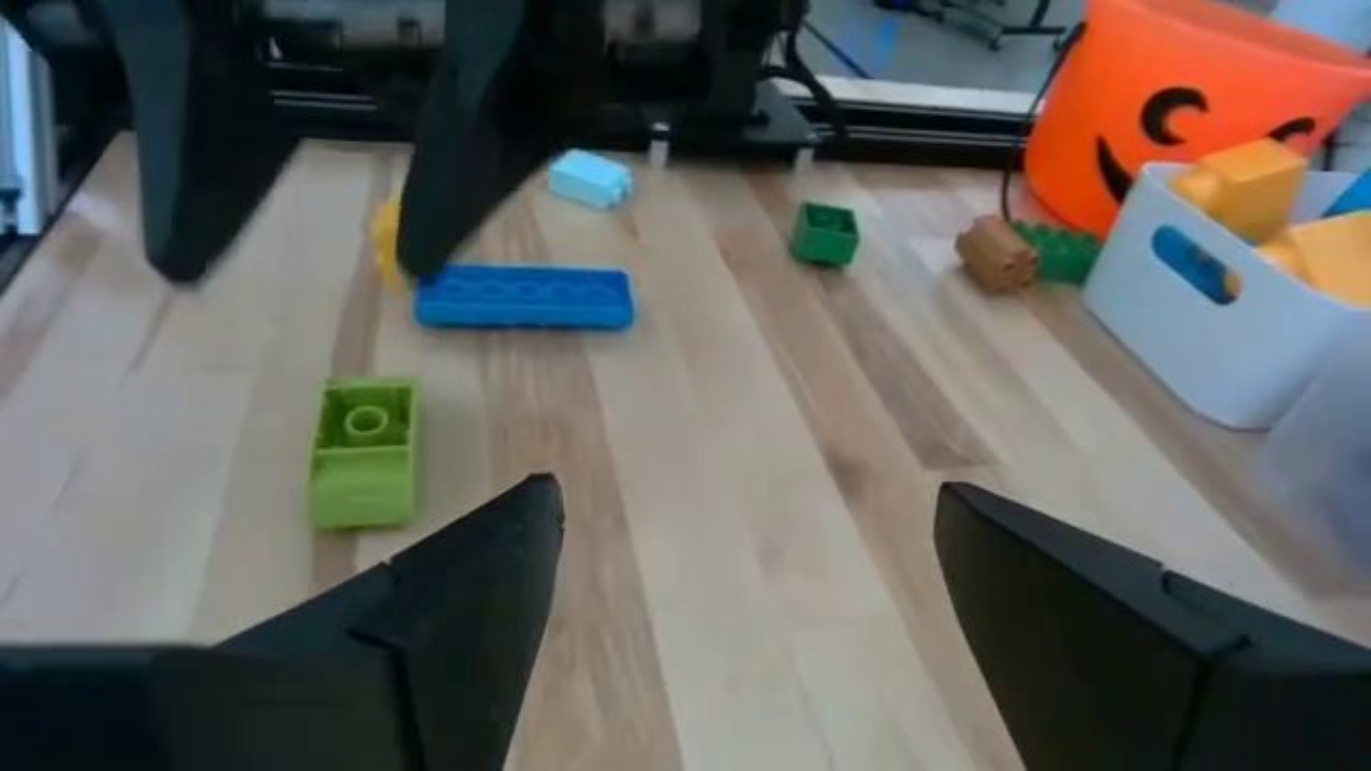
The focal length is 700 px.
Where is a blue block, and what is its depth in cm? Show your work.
Position in the image: (478, 296)
Edge pixels: (414, 295), (632, 298)
Size in the image = √((632 - 414)² + (298 - 295)²) = 218 px
Physical size ≈ 9.7 cm
Depth = focal length · physical size / size in the image = 700 · 9.7 / 218 = 31.1 cm
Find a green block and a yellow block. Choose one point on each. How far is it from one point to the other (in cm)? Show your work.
Green block: at (365, 463), depth ≈ 22.6 cm
Yellow block: at (1239, 185), depth ≈ 37.0 cm
Difference in the image plane ≈ 42.3 cm
Depth difference = 37.0 - 22.6 = 14.4 cm
Distance = √(difference in the image plane² + depth difference²) = √(42.3² + 14.4²) = 44.7 cm
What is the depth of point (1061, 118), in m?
0.474
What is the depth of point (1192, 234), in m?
0.349
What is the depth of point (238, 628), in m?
0.201
